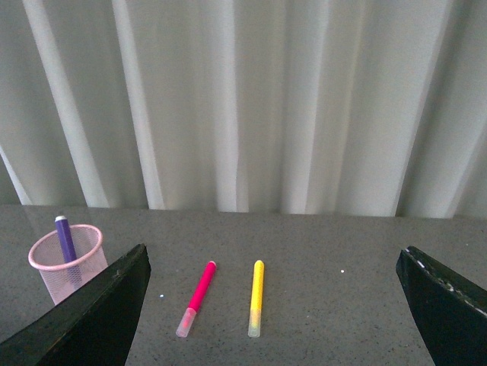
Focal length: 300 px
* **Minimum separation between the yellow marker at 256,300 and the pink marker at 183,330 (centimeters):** 6.2 cm
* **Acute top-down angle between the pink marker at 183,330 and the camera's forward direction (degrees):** 14 deg
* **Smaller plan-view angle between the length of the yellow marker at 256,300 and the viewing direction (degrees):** 6 deg
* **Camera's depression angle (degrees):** 28 deg
